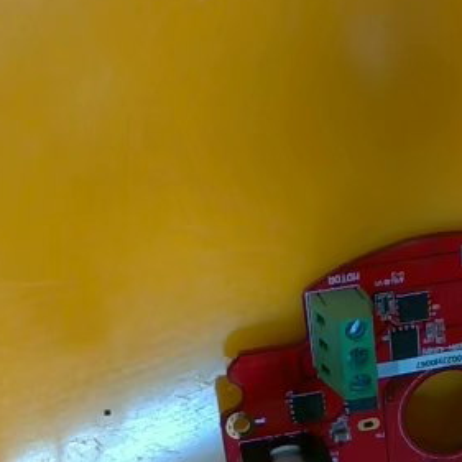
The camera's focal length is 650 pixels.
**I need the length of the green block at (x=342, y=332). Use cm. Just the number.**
2.0

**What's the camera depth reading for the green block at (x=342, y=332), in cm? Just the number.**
11.1

